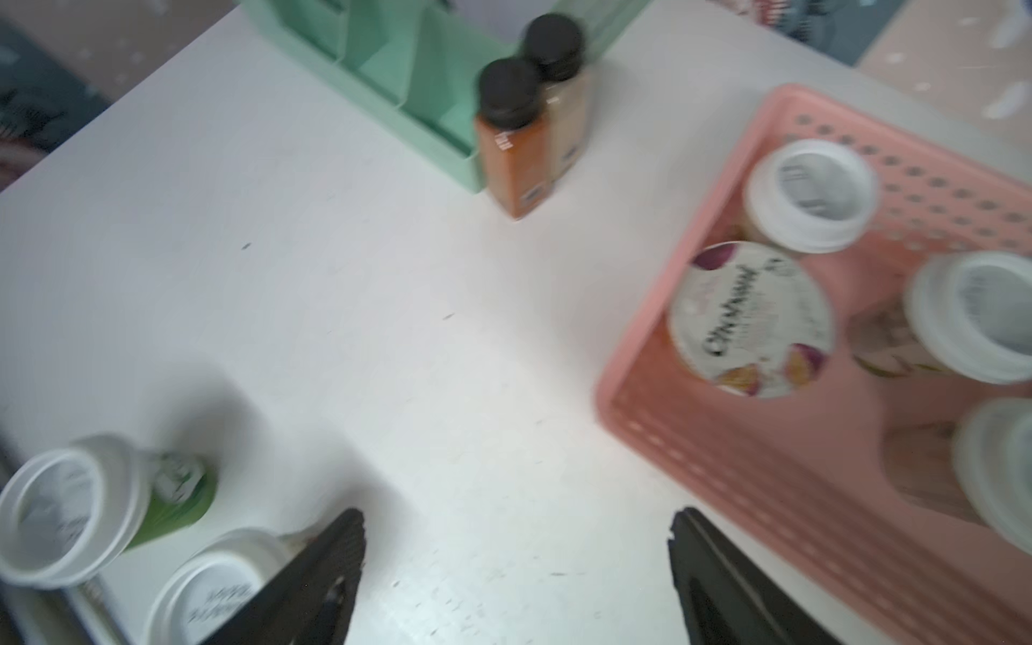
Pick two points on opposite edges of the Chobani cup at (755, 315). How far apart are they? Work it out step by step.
True size ≈ 9.5 cm
Endpoints: (716, 385), (789, 257)
Apparent size = √((789 - 716)² + (385 - 257)²) = 147 px
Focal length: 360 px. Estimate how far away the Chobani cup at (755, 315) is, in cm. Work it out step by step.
Distance from the camera = focal length × true size / apparent size = 360 × 9.5 / 147 = 23.3 cm
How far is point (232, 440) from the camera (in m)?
0.272
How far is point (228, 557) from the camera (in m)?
0.183
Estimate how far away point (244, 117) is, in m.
0.360
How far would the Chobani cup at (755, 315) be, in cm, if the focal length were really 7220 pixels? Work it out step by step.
Distance from the camera = focal length × true size / apparent size = 7220 × 9.5 / 147 = 466.6 cm
